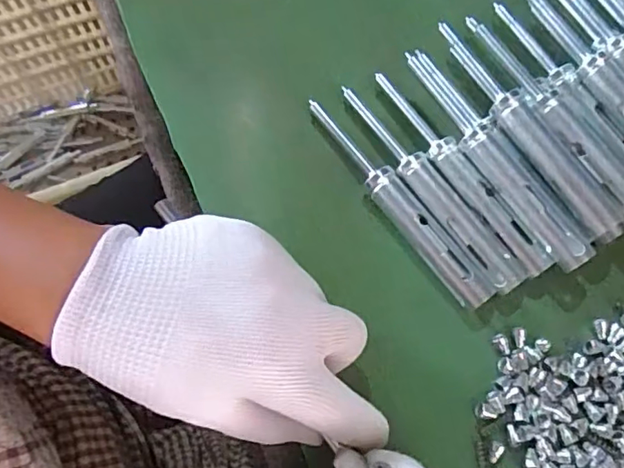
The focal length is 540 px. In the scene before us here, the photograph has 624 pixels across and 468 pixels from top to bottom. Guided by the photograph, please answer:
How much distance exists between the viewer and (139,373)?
207mm

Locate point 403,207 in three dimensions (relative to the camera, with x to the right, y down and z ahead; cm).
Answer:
(4.9, -1.4, 28.8)

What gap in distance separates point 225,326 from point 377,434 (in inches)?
3.31

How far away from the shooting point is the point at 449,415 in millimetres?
265

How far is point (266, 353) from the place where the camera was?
0.676 feet

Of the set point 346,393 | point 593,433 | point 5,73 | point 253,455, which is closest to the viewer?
point 346,393

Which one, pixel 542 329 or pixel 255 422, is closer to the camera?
pixel 255 422

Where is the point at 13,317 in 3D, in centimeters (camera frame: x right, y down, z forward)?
(-12.2, 3.4, 22.4)

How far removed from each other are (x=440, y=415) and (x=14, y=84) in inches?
35.80

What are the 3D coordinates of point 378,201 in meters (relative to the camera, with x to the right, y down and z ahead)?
(0.036, -0.017, 0.293)

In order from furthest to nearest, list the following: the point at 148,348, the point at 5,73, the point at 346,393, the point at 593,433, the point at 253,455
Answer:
1. the point at 5,73
2. the point at 253,455
3. the point at 593,433
4. the point at 346,393
5. the point at 148,348

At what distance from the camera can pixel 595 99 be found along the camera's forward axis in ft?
0.998

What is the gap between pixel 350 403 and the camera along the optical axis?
226mm

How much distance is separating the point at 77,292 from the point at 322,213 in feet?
0.444

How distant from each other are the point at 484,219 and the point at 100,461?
27.9 centimetres

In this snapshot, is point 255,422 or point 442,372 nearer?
point 255,422

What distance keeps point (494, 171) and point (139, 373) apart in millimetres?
200

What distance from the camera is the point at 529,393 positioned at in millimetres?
266

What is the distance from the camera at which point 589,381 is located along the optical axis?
0.876 ft

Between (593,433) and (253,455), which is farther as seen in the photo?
(253,455)

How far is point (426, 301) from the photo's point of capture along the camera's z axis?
0.928ft

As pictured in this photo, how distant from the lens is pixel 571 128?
28.7 cm

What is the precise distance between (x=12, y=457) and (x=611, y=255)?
0.311 metres
